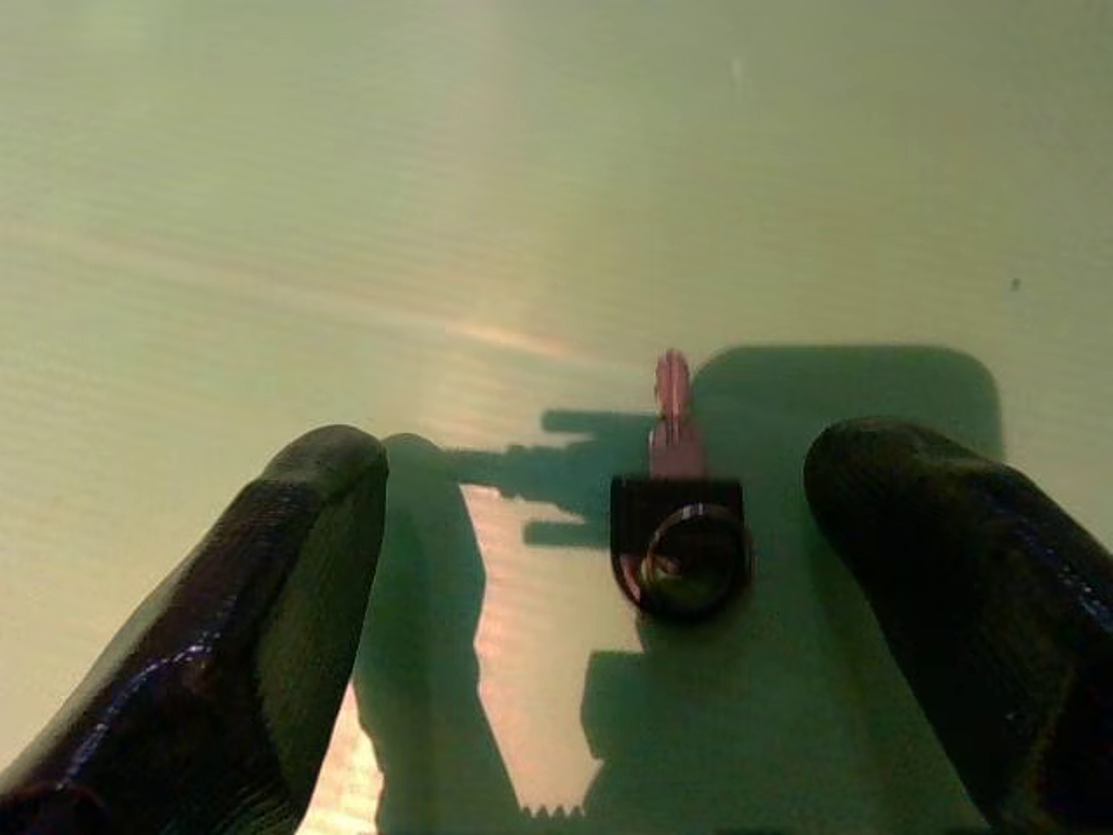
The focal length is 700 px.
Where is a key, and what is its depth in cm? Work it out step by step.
Pixel: (675, 503)
Endpoints: (610, 497), (729, 478)
Size in the image = √((729 - 610)² + (497 - 478)²) = 121 px
Real size ≈ 1.7 cm
Distance = focal length × real size / size in the image = 700 × 1.7 / 121 = 9.8 cm
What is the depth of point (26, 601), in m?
0.110
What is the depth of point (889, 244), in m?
0.121
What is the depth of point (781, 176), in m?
0.125
